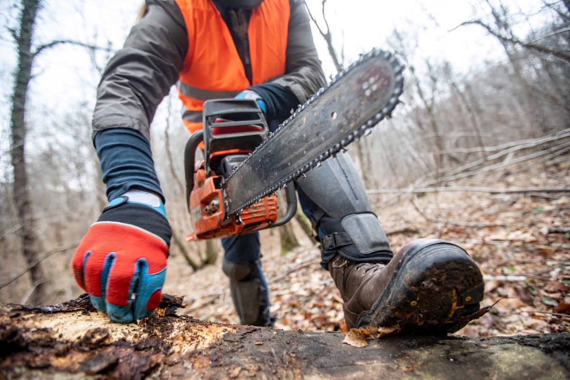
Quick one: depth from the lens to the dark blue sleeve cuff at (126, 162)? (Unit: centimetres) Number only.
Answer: 48.4
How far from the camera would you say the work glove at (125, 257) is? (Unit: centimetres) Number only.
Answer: 39.4
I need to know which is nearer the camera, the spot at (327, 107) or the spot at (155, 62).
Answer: spot at (327, 107)
